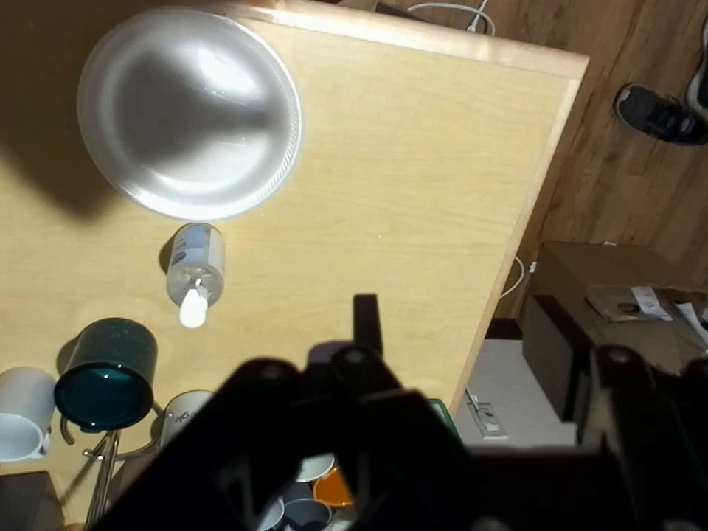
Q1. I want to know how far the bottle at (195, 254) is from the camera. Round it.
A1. Roughly 56 cm

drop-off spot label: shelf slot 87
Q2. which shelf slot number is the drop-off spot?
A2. the drop-off spot is shelf slot 87.

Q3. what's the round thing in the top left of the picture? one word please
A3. plate

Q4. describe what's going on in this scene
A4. a light wooden table is seen from above, with a pale round plate, a clear pump bottle and some mugs hanging on or sitting near a metal rack. dark gripper parts block the lower part of the view. beyond the table there's a wood-look floor with a cardboard box and dark shoes.

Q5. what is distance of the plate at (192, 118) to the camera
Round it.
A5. Roughly 57 cm

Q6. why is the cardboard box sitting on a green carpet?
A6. it isn't on green carpet, the floor there is brown and looks like wood.

